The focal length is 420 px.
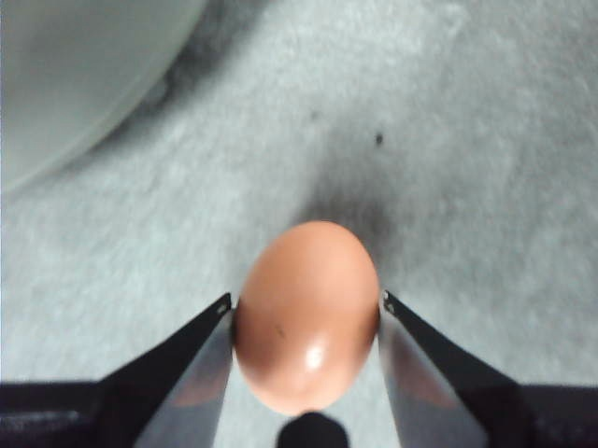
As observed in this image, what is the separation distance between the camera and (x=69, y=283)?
6.60 inches

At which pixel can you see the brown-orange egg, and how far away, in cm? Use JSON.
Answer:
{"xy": [306, 313], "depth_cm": 10.8}

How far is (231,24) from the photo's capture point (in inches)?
6.00

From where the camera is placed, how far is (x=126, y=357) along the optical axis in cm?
16.6

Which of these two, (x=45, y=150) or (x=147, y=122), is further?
(x=147, y=122)

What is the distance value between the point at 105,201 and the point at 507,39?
0.509 ft

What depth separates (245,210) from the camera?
0.511ft

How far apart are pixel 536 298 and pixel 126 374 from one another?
12.8cm

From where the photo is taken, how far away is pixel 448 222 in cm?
14.5

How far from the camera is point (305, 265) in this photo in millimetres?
114

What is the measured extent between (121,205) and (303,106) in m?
0.08

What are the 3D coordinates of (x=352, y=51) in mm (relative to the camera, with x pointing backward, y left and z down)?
(-147, -16, -59)

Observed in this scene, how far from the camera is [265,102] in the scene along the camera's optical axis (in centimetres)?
15.2

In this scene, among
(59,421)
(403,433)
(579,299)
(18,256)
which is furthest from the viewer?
(18,256)

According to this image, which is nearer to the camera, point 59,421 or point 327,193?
point 59,421

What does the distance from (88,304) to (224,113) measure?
0.09 metres

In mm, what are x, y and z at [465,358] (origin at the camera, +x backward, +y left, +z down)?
(-91, -34, 29)

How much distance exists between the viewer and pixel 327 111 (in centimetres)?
14.9
